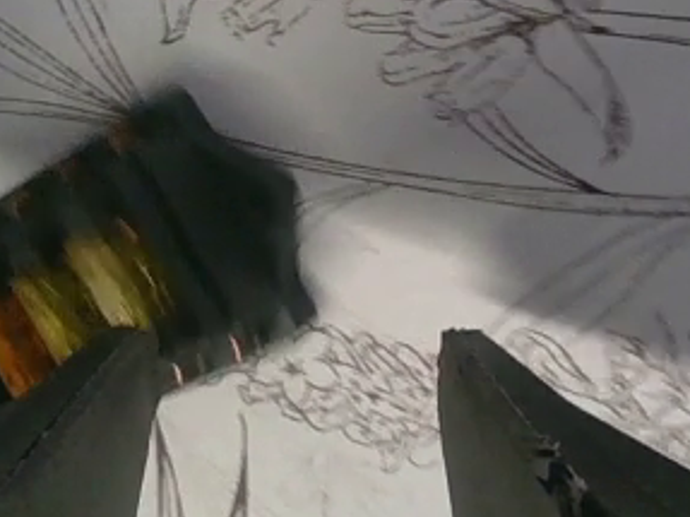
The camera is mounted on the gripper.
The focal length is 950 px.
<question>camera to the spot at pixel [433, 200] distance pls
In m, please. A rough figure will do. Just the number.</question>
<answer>0.16</answer>
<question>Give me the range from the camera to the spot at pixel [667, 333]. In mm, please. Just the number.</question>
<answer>153</answer>
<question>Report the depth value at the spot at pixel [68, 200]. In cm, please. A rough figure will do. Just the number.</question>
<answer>17</answer>
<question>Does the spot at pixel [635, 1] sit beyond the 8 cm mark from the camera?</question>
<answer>yep</answer>
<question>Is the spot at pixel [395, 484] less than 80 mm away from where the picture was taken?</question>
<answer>nope</answer>
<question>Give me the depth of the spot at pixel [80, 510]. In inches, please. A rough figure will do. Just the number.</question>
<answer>4</answer>
